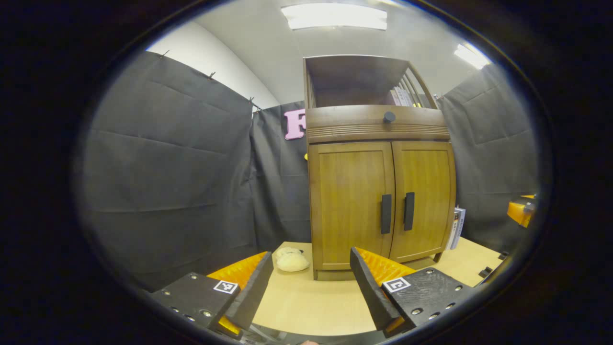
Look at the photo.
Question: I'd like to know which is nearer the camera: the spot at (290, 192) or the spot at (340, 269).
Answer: spot at (340, 269)

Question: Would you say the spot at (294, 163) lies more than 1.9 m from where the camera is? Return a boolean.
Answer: False

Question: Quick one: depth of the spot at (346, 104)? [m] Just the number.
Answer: 0.9

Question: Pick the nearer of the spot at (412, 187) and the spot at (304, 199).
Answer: spot at (412, 187)

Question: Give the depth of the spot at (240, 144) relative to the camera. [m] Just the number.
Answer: 1.2

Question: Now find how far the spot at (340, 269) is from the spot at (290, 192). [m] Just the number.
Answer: 0.9

